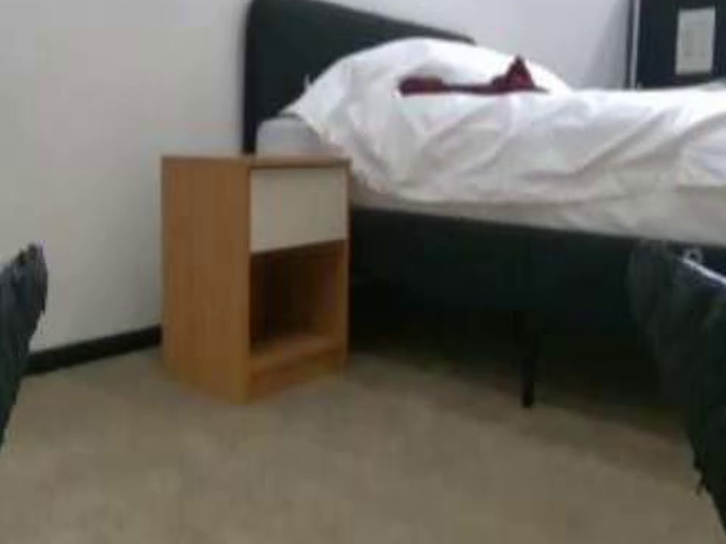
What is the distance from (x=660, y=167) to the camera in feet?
5.275

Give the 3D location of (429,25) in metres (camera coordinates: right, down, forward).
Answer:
(0.276, -0.807, 3.231)

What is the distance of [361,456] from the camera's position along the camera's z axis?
1486 millimetres

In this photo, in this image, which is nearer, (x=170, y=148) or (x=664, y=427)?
(x=664, y=427)

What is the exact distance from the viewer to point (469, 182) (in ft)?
6.150

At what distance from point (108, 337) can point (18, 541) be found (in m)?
0.965

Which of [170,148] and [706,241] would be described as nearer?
[706,241]

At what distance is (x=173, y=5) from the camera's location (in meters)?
2.137

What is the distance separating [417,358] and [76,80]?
1.137 meters

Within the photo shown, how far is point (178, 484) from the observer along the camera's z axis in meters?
1.319

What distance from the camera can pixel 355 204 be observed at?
2.103m

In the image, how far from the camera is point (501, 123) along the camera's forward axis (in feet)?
6.054

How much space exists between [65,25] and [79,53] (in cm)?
6.5

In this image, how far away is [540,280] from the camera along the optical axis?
1797 mm

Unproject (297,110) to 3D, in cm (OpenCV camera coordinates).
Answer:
(-20.3, -36.0, 215.7)

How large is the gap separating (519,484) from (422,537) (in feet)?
0.962

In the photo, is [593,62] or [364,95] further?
[593,62]

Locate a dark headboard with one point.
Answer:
[312, 62]
